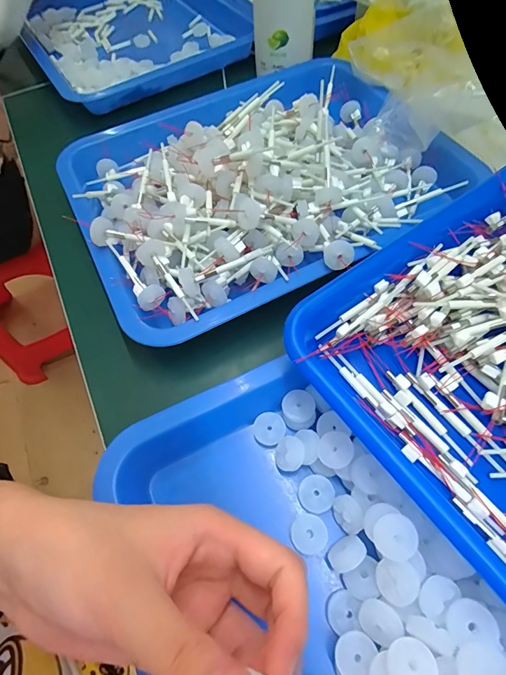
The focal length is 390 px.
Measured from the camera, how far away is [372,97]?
40.0cm

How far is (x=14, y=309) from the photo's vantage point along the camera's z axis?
1284 millimetres

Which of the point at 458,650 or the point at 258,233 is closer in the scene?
the point at 458,650

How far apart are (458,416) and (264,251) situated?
173mm

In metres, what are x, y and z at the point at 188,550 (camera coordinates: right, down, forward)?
(-0.027, 0.089, 0.162)

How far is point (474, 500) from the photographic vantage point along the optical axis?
0.194 meters

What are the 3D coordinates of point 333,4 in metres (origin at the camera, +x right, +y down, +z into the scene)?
(0.098, -0.410, 0.480)

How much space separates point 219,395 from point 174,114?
318 mm

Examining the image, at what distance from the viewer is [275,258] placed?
0.304m

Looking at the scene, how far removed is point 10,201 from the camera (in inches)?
26.91

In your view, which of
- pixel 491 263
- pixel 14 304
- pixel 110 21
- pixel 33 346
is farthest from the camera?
pixel 14 304

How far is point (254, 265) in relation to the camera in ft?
0.970

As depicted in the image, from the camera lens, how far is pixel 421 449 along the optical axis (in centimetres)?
20.8

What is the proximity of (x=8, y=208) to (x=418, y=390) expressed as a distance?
0.749 m

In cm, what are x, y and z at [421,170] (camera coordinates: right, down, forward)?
(15.4, -15.3, 35.7)

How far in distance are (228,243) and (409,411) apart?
164 mm

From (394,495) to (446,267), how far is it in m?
0.140

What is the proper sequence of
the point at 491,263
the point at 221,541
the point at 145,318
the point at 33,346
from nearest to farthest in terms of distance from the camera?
the point at 221,541, the point at 491,263, the point at 145,318, the point at 33,346

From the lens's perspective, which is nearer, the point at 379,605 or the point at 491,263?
the point at 379,605

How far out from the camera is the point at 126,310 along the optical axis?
10.94 inches

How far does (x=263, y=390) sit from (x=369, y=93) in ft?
1.116

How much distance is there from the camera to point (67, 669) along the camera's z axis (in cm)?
31.7

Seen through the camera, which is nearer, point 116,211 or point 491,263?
point 491,263
